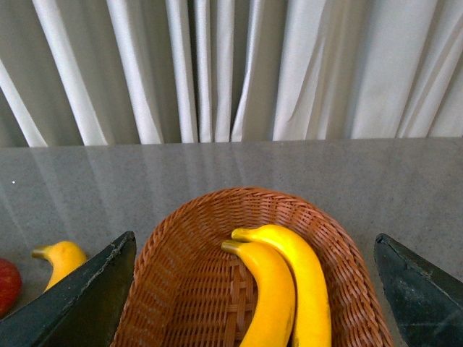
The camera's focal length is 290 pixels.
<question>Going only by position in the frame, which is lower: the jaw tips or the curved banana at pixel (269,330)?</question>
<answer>The curved banana at pixel (269,330) is lower in the frame.</answer>
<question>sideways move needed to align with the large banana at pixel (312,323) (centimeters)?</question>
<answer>Roughly 6.5 centimeters right for the large banana at pixel (312,323).</answer>
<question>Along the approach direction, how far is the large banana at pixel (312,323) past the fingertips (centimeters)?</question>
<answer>Approximately 8.0 centimeters.</answer>
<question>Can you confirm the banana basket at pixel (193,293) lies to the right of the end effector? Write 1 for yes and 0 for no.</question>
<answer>0</answer>
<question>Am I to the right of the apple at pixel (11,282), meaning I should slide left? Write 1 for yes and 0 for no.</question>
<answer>1</answer>
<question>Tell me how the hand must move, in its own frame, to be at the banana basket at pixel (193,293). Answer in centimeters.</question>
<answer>The TCP reaches the banana basket at pixel (193,293) after a tool-frame translation of 5.2 centimeters left, 21.4 centimeters down and 14.5 centimeters forward.</answer>
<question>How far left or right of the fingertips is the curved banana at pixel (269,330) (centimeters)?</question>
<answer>Around 2.4 centimeters right.</answer>
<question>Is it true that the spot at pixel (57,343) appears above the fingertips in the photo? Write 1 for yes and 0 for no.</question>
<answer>0.</answer>
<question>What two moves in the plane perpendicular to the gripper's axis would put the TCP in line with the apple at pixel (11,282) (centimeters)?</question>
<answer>The in-plane displacement from the gripper axis to the apple at pixel (11,282) amounts to 26.7 centimeters left and 20.6 centimeters down.</answer>
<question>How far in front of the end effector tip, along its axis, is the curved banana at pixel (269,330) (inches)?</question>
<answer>Looks like 2.8 inches.</answer>
